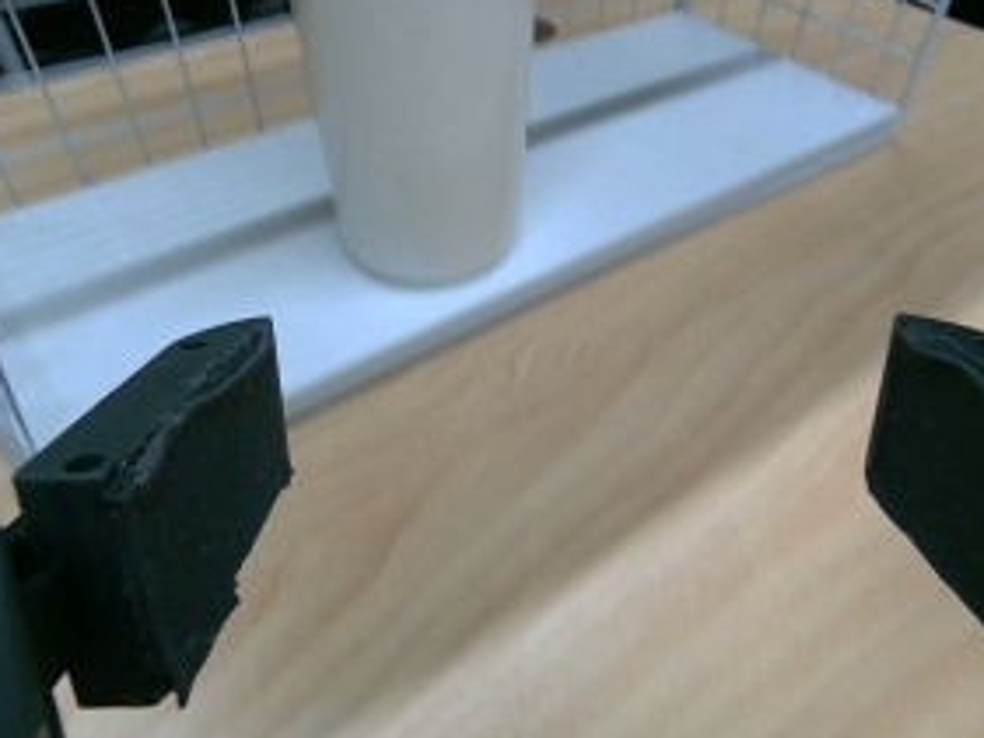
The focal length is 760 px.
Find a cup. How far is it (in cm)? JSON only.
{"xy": [421, 117], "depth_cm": 22.3}
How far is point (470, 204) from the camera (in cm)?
25.2
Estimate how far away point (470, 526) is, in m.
0.217
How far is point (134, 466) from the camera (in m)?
0.069
